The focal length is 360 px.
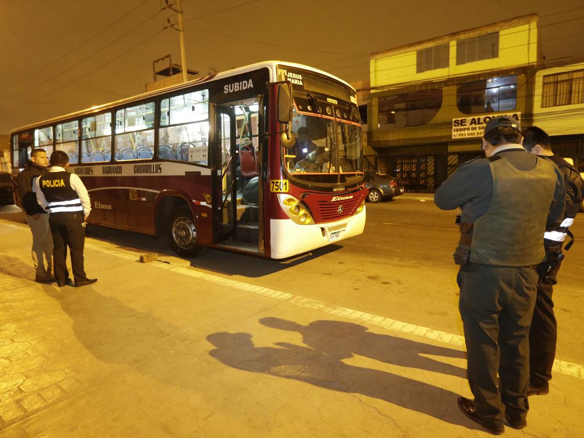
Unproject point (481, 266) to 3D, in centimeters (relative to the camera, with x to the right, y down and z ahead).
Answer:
(125, 31, 235)

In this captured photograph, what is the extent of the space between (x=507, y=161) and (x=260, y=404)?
2.45 meters

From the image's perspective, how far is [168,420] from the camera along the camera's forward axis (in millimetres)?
2594

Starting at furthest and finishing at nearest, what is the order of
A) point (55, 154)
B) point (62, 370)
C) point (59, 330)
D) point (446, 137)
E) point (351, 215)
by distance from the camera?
1. point (446, 137)
2. point (351, 215)
3. point (55, 154)
4. point (59, 330)
5. point (62, 370)

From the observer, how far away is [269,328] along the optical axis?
4.01 metres

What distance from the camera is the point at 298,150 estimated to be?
18.3ft

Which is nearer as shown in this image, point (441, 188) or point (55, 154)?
point (441, 188)

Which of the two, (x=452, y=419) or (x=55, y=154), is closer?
(x=452, y=419)

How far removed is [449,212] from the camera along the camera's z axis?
1315 cm

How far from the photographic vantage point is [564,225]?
2.87m

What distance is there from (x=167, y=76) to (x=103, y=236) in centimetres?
3303

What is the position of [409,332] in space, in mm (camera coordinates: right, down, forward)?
(1270, 1225, 3864)

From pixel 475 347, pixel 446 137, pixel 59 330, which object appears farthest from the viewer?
pixel 446 137

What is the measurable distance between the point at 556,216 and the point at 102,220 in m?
9.56

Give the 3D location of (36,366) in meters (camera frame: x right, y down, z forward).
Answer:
(-2.37, 1.37, 3.34)

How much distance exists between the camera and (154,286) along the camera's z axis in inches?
216

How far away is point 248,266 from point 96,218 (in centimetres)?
528

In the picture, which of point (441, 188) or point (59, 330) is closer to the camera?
point (441, 188)

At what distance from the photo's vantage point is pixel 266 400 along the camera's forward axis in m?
2.79

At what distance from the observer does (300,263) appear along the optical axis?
6741 mm

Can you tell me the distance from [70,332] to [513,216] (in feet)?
14.6

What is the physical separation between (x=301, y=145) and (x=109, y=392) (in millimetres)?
4058

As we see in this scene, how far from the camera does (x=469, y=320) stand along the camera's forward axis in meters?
2.43
